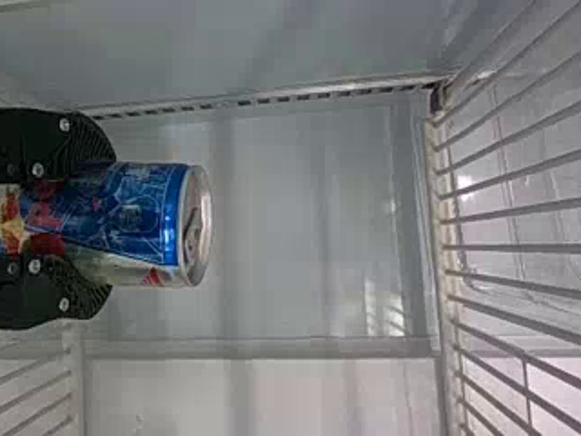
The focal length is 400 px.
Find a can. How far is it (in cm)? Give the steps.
Position in the image: (128, 213)
Edges: (26, 224), (211, 224)
Size in the image = 211 − 26 = 185 px
True size ≈ 7.8 cm
Depth = focal length × true size ÷ size in the image = 400 × 7.8 ÷ 185 = 16.9 cm
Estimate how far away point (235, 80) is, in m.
0.256
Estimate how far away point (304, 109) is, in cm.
30.2
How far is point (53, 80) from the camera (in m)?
0.241
